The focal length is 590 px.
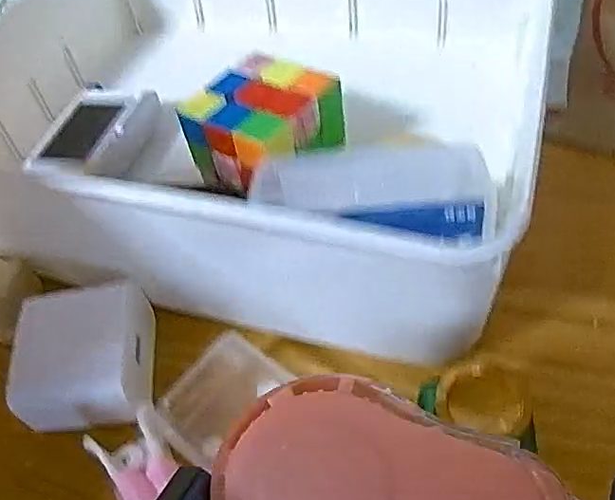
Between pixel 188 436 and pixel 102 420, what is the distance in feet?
0.126

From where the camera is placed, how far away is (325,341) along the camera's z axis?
0.232 meters

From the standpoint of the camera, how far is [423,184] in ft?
0.674

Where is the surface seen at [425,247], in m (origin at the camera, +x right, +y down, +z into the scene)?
(0.032, -0.001, 0.155)

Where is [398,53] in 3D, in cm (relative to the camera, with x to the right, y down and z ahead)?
(5.5, -12.9, 36.4)

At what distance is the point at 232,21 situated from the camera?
0.406 meters

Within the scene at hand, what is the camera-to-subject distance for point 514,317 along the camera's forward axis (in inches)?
9.24

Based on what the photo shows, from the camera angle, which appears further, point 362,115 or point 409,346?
point 362,115

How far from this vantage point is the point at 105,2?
15.46 inches

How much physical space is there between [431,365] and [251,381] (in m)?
0.071

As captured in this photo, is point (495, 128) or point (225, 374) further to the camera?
point (495, 128)

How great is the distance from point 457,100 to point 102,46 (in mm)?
260

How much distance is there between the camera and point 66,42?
369 mm

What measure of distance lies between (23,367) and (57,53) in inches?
9.42

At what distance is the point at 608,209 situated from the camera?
0.265 meters

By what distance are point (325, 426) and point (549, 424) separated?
134mm

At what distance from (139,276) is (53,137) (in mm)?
135

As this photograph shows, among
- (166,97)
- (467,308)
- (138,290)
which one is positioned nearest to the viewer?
(467,308)

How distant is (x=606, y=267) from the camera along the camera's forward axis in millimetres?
244

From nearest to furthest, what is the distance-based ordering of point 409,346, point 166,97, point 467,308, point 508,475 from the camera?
point 508,475 < point 467,308 < point 409,346 < point 166,97

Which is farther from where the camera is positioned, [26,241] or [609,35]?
[609,35]

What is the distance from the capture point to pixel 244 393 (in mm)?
225

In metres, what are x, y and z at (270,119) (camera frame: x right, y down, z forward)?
(-0.017, -0.056, 0.248)
